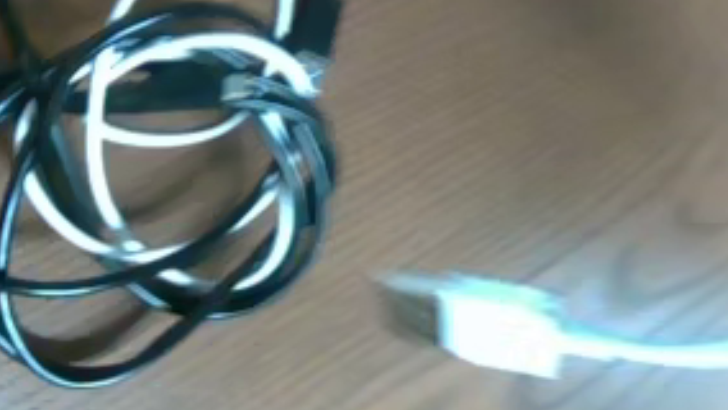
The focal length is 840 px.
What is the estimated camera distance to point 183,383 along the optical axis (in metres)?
0.271

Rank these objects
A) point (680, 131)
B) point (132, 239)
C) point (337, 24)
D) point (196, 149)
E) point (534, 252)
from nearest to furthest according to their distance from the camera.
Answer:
point (132, 239) < point (196, 149) < point (337, 24) < point (534, 252) < point (680, 131)

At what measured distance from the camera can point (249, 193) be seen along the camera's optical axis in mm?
263

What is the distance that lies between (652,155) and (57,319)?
0.340 meters

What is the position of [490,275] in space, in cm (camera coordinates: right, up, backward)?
(5.6, -3.1, -37.4)

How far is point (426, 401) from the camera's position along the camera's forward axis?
34.6cm

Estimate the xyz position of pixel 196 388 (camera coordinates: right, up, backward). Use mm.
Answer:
(-56, -61, -275)

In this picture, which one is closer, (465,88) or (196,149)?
(196,149)

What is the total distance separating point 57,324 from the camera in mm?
244

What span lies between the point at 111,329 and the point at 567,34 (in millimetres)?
269

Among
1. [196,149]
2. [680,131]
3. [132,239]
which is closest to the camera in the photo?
[132,239]

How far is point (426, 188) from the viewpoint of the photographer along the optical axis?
1.137 feet

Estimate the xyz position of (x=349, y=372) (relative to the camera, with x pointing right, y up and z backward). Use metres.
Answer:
(-0.006, -0.064, -0.318)

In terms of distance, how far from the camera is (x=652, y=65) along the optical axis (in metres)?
0.466

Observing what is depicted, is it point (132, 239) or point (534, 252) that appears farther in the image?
point (534, 252)

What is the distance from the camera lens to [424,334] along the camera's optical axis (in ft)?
1.132

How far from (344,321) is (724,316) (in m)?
0.311

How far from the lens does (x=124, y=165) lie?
25.7 centimetres

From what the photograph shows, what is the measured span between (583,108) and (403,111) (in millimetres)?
127

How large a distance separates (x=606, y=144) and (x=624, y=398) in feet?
0.443

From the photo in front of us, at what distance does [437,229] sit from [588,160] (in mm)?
116

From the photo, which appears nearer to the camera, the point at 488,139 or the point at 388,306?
the point at 388,306

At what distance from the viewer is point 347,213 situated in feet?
1.041
